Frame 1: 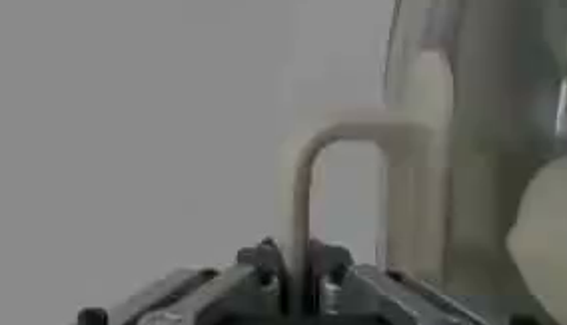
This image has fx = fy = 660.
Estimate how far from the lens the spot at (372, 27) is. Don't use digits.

Fifty centimetres

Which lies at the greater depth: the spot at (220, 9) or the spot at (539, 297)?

The spot at (220, 9)

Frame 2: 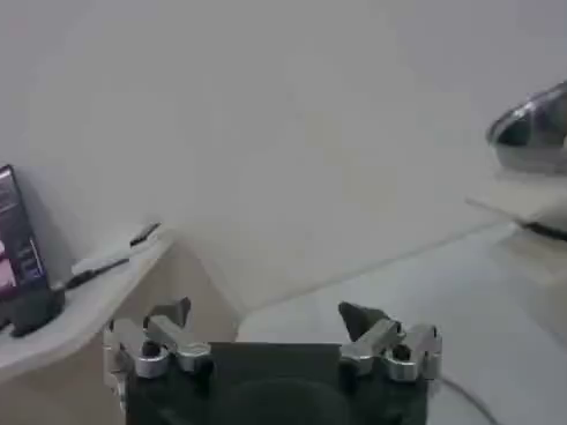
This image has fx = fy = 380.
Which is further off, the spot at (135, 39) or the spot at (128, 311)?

The spot at (128, 311)

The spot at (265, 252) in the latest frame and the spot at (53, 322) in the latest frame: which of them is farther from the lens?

The spot at (265, 252) in the latest frame

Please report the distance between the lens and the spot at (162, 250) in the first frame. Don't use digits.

Fifty-two centimetres

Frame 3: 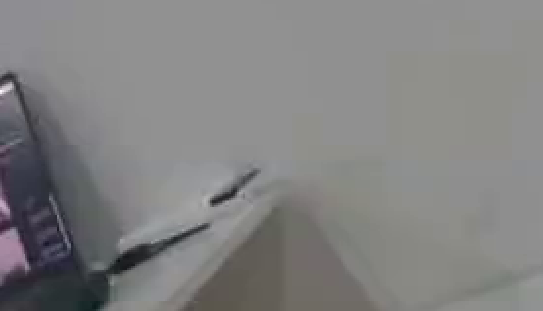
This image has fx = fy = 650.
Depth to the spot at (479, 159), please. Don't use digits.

Sixty-eight centimetres

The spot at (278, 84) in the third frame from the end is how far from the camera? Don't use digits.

Fifty centimetres

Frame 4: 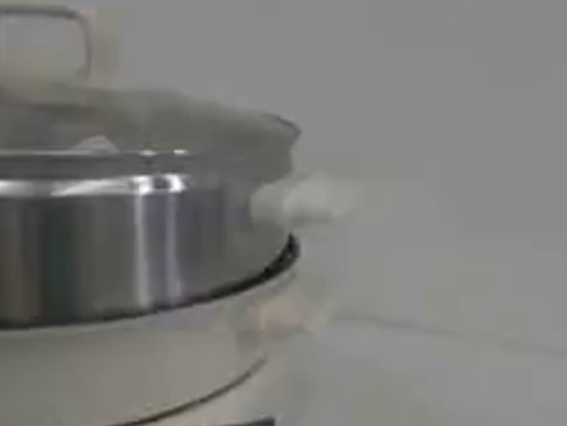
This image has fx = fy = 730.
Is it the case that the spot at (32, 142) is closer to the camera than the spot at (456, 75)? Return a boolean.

True

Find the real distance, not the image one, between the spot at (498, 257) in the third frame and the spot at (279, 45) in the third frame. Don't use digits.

Thirty-four centimetres

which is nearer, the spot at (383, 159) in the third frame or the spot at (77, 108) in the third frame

The spot at (383, 159) in the third frame

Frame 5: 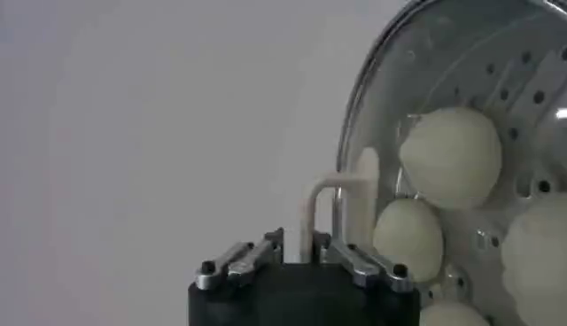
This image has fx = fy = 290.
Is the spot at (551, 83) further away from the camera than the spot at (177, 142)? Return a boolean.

False

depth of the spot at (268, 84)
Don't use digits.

Forty-eight centimetres

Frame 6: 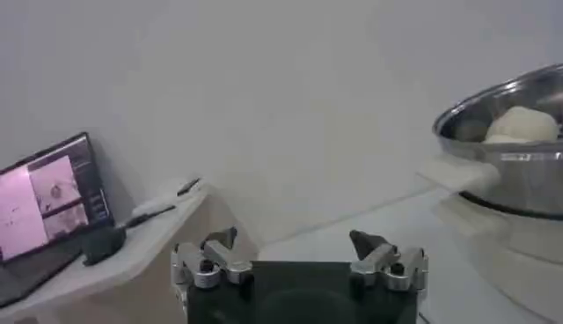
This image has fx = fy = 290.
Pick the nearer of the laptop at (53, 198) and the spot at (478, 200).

The spot at (478, 200)

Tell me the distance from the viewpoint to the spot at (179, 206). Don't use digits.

Sixty-two centimetres

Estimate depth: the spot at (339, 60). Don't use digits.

Sixty-three centimetres

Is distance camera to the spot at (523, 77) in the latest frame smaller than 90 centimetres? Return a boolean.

True

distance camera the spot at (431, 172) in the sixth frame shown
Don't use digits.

Thirty-two centimetres

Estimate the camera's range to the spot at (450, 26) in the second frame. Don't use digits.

Fifty-nine centimetres

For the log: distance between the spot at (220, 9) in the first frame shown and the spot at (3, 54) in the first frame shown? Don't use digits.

Sixteen centimetres

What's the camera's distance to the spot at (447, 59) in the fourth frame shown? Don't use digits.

Sixty-five centimetres

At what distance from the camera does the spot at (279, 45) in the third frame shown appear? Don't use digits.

Seventy-two centimetres

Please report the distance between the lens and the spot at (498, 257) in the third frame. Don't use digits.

Seventy centimetres

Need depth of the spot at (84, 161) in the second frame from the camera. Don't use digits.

Sixty-nine centimetres

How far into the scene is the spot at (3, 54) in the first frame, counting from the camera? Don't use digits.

Forty-five centimetres

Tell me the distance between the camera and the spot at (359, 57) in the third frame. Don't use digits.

Sixty-nine centimetres

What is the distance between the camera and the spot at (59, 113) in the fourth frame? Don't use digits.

Thirty-eight centimetres

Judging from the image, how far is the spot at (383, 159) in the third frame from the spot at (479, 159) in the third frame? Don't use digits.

Eleven centimetres

